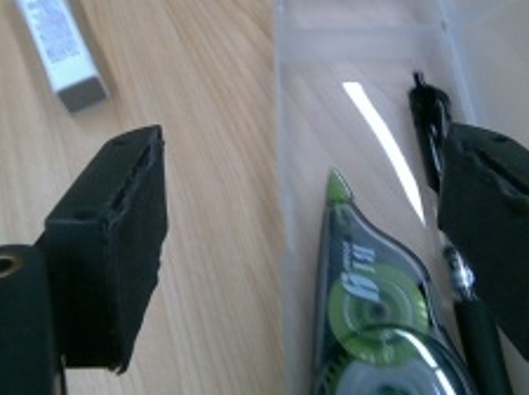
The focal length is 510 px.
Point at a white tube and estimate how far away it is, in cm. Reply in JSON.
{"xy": [52, 24], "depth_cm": 22.0}
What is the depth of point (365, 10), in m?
0.246
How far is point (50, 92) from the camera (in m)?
0.227
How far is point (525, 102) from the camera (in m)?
0.192
